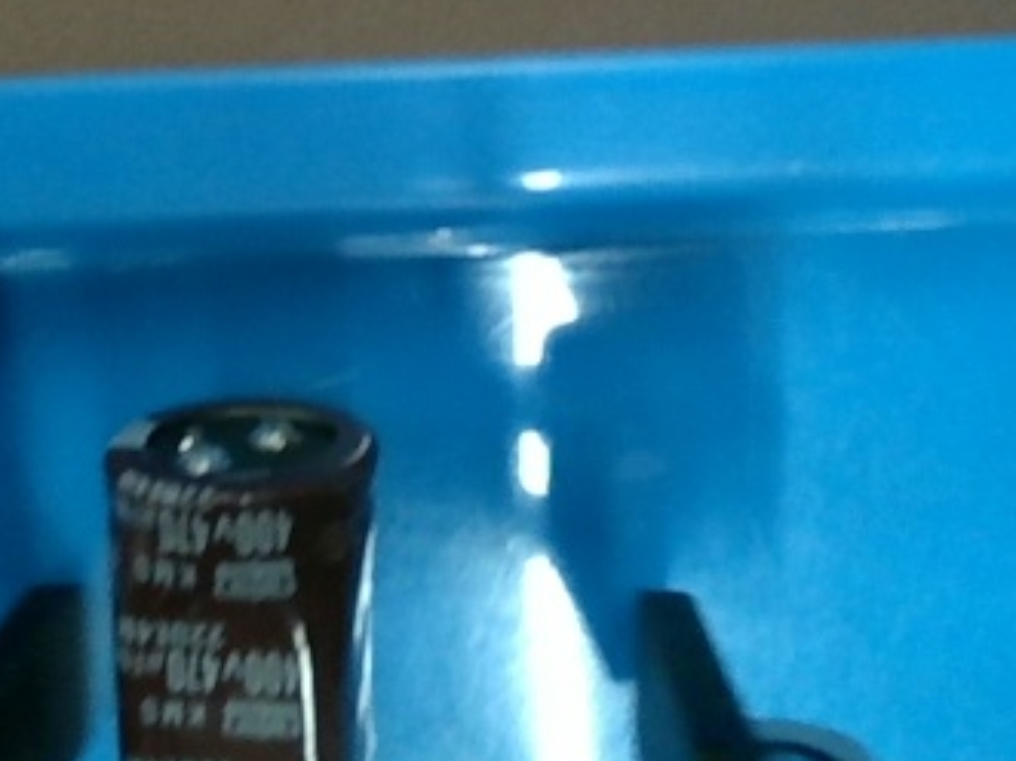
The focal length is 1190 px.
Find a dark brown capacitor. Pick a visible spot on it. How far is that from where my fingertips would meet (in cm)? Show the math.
Where the fingertips would meet: at (361, 677), depth ≈ 16.4 cm
Dark brown capacitor: at (247, 691), depth ≈ 12.2 cm
Ahead = object depth - fingertip depth = 12.2 - 16.4 = -4.2 cm
Right of the fingertips ≈ -0.9 cm
Down from the fingertips ≈ -1.5 cm
Straight-line distance = sqrt(ahead^2 + right^2 + down^2) = sqrt((-4.2)^2 + (-0.9)^2 + (-1.5)^2) = 4.5 cm
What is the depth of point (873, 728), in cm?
16.0
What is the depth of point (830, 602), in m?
0.16
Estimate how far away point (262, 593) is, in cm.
12.0
